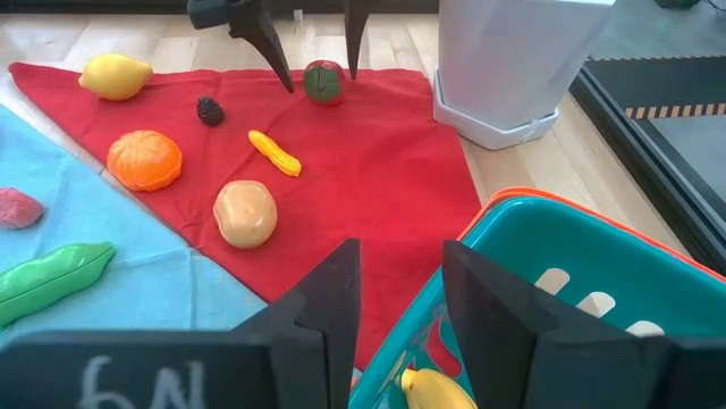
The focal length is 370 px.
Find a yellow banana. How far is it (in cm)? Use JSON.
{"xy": [432, 391], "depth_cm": 19.8}
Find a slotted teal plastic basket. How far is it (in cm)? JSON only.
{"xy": [553, 244], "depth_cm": 21.2}
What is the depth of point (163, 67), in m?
0.409
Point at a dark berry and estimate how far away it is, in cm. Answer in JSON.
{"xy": [210, 113], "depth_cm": 34.2}
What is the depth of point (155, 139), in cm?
29.2
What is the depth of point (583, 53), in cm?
28.7
